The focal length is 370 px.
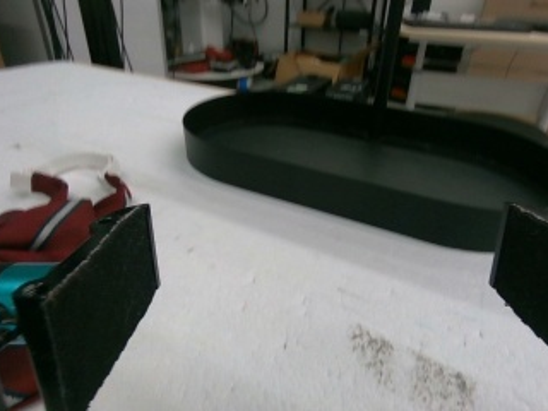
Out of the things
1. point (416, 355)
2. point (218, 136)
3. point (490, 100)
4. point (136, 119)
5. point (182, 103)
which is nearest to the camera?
point (416, 355)

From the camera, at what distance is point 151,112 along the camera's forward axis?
413mm

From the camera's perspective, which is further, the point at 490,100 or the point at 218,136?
the point at 490,100

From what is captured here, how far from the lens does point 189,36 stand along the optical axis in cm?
311.8

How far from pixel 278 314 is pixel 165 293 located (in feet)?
0.182

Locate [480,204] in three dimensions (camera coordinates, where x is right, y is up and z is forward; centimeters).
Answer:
(14.7, 0.1, 26.0)

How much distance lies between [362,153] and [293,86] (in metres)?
1.438

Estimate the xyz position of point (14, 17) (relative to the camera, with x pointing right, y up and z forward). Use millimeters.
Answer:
(-1309, 948, 1900)

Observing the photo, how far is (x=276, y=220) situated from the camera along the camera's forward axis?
237mm

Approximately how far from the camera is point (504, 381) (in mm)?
143

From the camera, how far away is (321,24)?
295.5cm

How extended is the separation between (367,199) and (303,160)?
103mm

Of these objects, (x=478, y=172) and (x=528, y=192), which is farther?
(x=478, y=172)

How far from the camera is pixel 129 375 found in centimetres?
14.3

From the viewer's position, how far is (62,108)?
1.369 feet

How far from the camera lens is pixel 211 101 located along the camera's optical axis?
1.165 ft

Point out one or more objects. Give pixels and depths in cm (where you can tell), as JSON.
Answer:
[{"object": "crumpled fabric bow tie", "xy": [14, 228]}, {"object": "matte tray", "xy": [384, 172], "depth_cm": 30.2}]

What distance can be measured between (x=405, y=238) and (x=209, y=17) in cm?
331.3
